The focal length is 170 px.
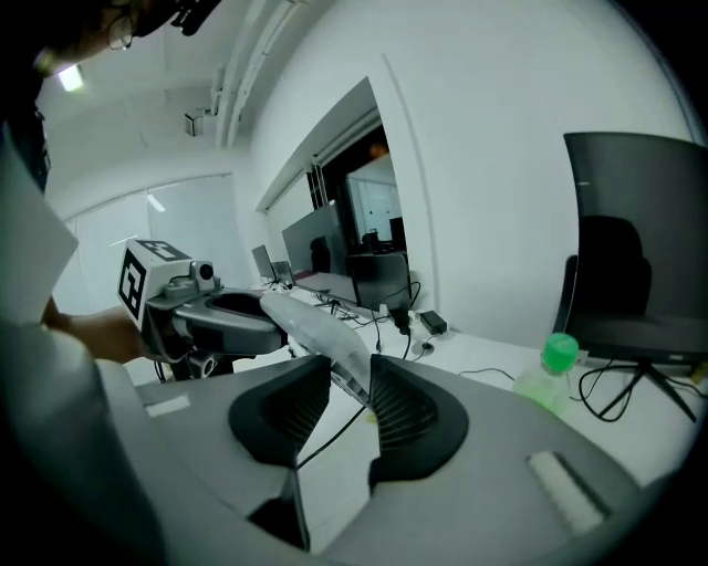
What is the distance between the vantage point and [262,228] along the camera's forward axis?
7.124 ft

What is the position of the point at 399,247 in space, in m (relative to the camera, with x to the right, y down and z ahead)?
(0.260, -0.180, 0.924)

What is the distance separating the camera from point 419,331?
49.8cm

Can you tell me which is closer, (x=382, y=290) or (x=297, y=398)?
(x=297, y=398)

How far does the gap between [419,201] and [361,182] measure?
1.978ft

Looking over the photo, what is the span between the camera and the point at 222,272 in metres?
1.900

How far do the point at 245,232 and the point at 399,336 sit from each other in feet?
7.837

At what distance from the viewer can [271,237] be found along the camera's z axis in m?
2.217

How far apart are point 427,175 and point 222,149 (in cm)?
278.2

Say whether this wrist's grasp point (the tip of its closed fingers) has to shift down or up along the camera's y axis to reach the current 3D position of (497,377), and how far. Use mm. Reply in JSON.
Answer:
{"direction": "down", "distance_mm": 173}

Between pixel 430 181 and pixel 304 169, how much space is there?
1.136m

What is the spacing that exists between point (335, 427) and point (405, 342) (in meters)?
0.316

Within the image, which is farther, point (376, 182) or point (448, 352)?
point (376, 182)

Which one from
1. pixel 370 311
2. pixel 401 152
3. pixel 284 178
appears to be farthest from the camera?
pixel 284 178

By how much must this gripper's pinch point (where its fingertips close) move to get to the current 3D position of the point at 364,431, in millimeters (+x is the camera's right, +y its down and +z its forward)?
(27, 242, 149)

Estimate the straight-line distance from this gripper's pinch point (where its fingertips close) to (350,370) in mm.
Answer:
11

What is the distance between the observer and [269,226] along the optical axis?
2.196 m

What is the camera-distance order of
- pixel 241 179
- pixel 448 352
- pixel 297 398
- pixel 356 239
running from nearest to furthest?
pixel 297 398 → pixel 448 352 → pixel 356 239 → pixel 241 179

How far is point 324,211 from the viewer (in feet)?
1.785

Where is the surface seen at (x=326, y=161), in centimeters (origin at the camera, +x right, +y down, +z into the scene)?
(-19.5, -83.7, 105.1)

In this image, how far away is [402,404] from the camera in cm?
7.2

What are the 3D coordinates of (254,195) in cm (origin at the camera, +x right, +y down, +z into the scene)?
(-135.2, -114.1, 195.3)

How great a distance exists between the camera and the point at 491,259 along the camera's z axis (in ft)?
1.355

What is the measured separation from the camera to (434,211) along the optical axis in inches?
19.79

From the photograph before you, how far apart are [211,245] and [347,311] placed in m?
2.150

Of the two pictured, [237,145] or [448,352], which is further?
[237,145]

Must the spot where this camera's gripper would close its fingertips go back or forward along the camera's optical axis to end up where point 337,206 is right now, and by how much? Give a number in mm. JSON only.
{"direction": "forward", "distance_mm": 389}
